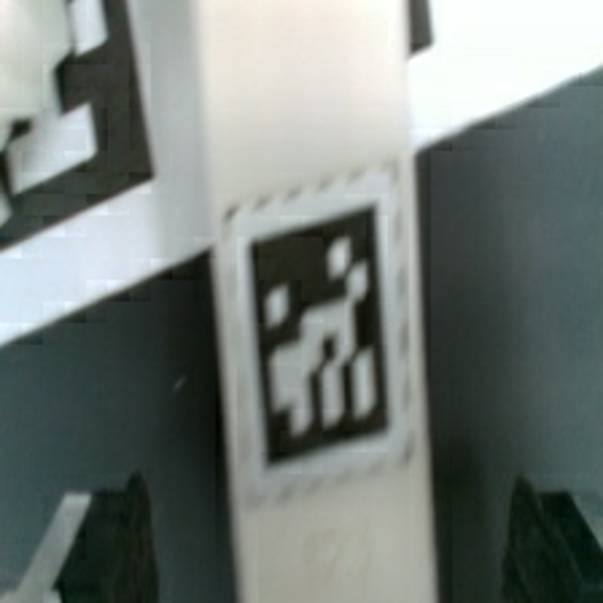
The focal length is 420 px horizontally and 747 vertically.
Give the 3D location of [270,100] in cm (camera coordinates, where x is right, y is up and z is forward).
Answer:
(-0.5, 1.7, 6.5)

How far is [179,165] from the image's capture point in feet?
0.30

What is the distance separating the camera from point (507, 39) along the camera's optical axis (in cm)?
9.1

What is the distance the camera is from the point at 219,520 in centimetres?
10.0

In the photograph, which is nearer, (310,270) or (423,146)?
(310,270)

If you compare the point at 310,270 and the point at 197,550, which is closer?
the point at 310,270

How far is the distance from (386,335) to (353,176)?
0.01 meters

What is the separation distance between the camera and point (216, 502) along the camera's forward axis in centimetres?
9.9

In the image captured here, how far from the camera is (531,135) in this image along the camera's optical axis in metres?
0.09

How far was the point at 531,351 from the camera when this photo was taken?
97mm

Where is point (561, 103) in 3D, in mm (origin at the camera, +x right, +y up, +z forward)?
(55, 24, 93)

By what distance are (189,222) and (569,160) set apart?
8.4cm

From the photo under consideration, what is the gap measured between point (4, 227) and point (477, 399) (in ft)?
0.35

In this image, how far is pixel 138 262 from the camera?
0.309 feet

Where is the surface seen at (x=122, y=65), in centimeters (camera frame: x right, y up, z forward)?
(-3.9, 2.8, 9.1)

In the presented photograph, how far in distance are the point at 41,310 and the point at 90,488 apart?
0.03 m

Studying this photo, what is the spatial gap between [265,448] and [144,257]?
43mm

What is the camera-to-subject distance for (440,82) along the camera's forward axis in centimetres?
9.2

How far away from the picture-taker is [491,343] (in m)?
0.10

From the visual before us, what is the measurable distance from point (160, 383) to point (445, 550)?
70mm

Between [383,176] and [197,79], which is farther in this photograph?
[197,79]
